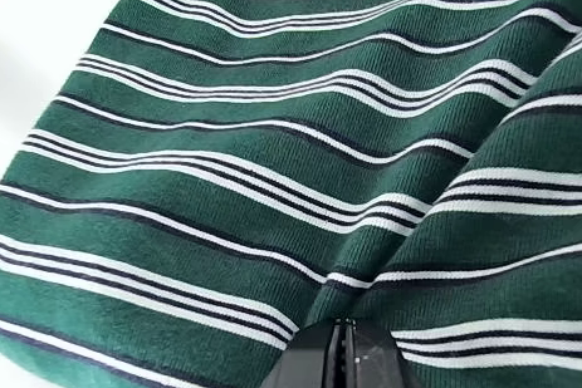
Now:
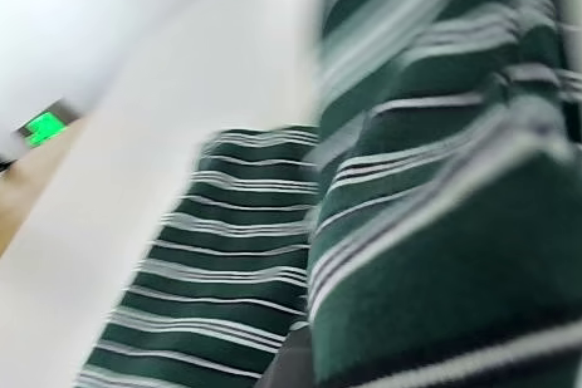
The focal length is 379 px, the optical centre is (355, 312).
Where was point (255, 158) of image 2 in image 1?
out of view
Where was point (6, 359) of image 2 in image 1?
out of view
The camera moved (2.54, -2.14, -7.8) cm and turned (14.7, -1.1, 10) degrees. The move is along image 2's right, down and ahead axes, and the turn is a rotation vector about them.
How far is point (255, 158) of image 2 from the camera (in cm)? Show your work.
In image 1: out of view, so can't triangulate
Depth ≈ 28.3 cm
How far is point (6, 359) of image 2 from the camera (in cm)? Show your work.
In image 1: out of view, so can't triangulate
Depth ≈ 30.4 cm
